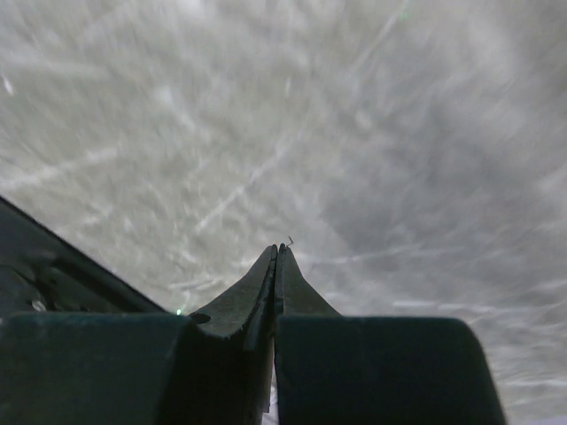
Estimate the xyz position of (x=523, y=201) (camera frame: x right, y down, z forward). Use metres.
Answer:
(0.114, -0.005, 0.170)

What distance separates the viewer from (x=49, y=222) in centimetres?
21.6

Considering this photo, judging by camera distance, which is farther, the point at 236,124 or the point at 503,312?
the point at 503,312

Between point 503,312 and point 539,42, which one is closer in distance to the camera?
point 539,42

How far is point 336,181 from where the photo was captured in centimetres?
17.5

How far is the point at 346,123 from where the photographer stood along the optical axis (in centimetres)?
15.7

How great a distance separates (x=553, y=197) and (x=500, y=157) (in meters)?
0.04

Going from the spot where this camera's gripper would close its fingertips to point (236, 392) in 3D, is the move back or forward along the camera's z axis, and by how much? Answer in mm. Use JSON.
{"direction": "back", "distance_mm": 91}

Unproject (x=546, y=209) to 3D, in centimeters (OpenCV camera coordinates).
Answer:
(12.6, -0.1, 17.0)

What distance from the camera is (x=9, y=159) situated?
0.627 feet

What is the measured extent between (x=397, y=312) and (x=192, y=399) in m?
0.21

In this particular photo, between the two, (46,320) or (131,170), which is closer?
(46,320)

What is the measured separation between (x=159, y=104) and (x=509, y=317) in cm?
23.8

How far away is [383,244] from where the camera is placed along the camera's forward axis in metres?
0.20

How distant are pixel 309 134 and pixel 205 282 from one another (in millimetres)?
127

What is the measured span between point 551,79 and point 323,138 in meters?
0.09

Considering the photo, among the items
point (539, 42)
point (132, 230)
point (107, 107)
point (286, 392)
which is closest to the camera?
point (286, 392)

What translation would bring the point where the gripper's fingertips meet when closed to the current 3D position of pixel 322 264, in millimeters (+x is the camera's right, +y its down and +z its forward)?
(24, 14, 61)

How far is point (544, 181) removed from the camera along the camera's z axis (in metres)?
0.16

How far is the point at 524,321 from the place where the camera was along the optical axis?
21.9cm

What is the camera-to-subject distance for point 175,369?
3.2 centimetres

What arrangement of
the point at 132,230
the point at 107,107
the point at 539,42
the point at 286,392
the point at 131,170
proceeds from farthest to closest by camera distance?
the point at 132,230, the point at 131,170, the point at 107,107, the point at 539,42, the point at 286,392

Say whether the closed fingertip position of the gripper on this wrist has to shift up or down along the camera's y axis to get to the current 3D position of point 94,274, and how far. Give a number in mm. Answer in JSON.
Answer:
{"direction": "down", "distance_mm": 26}

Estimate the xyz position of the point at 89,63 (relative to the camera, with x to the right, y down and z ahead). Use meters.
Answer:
(-0.090, -0.066, 0.154)

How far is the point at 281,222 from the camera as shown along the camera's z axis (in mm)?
195

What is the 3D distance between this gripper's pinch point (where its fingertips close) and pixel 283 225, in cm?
4.7

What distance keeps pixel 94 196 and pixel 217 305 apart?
152 millimetres
